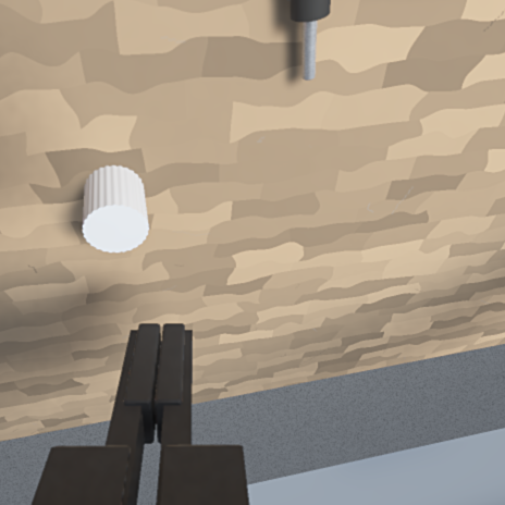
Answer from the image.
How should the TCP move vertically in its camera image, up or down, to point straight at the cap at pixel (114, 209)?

up

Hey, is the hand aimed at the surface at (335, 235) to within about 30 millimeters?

No

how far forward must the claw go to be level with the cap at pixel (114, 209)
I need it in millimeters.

20

